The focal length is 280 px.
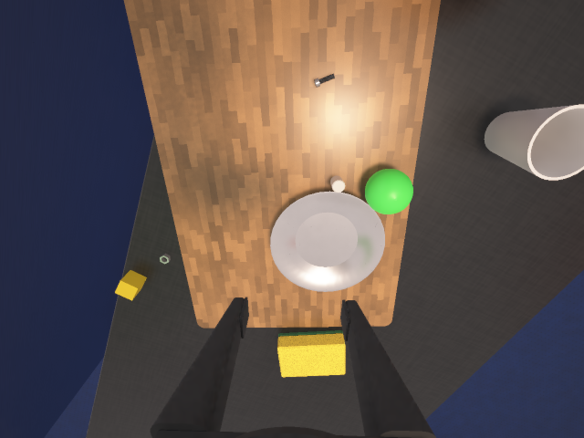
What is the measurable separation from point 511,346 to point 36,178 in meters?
2.182

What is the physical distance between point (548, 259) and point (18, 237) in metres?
0.966

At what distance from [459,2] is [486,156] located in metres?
0.176

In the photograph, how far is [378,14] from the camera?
0.959ft

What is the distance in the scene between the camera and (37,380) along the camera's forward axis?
2.913ft

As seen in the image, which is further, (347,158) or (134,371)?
(134,371)

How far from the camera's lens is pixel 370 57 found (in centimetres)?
30.9

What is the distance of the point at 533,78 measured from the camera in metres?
0.315

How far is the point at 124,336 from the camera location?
491 millimetres

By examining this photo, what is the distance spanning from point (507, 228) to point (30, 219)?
0.884 meters

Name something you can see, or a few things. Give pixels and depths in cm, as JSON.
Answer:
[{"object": "cylinder", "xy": [337, 183], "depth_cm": 34.5}, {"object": "ball", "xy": [389, 191], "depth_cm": 31.6}, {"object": "bolt", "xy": [323, 79], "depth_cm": 31.3}, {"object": "plate", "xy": [328, 241], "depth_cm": 40.0}, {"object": "cup", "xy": [548, 147], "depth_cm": 30.7}, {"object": "nut", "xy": [163, 260], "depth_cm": 42.0}]

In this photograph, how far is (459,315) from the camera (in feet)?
1.504

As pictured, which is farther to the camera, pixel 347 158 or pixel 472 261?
pixel 472 261

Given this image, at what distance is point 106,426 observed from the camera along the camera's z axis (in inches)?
23.73

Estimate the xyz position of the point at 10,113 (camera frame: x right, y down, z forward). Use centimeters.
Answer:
(-46.2, -17.3, 45.3)

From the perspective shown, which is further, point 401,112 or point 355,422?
point 355,422

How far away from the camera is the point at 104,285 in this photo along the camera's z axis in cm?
109.9

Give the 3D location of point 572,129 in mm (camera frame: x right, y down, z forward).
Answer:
(288, -92, 283)
